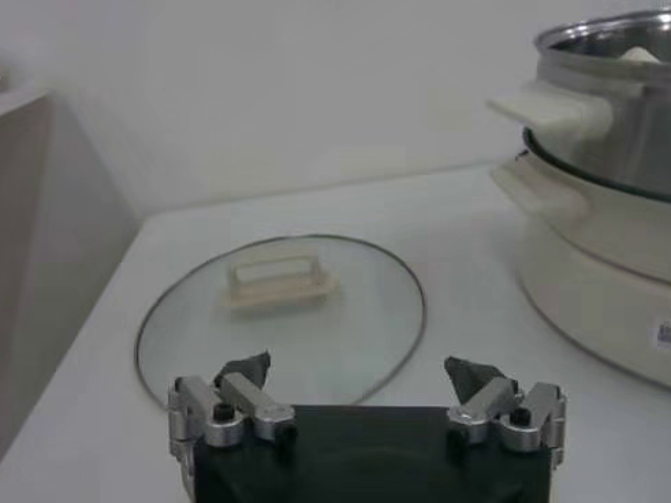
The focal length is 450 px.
Prompt: Which one is closer to the lens, the spot at 99,408 or the spot at 340,49, in this image?
Response: The spot at 99,408.

Prompt: How much distance separates the camera from the spot at 559,126? A rough figure will do.
Response: Around 27 centimetres.

Prompt: What is the distance between the camera and the spot at 530,327? A rough figure will do.
Response: Around 39 centimetres.

